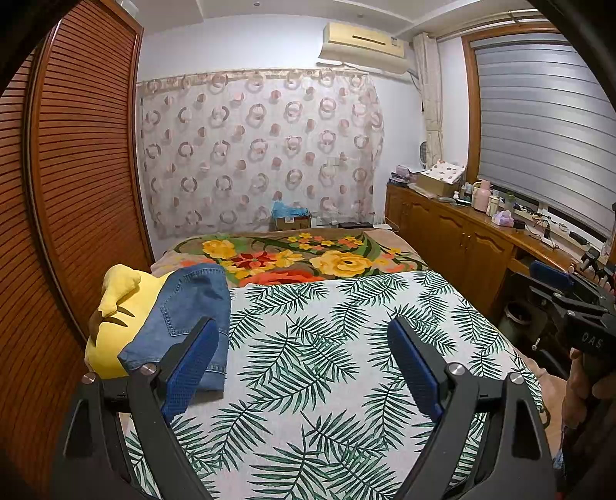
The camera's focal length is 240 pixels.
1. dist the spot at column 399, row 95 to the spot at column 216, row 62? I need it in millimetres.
I'd say 1708 mm.
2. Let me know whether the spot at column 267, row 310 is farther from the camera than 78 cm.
no
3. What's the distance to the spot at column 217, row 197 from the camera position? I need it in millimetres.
The depth is 1886 mm.
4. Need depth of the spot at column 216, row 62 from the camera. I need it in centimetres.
About 136.9 cm from the camera.
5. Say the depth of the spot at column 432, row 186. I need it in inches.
It's about 64.8 in away.
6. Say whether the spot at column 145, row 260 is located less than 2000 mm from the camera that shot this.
yes
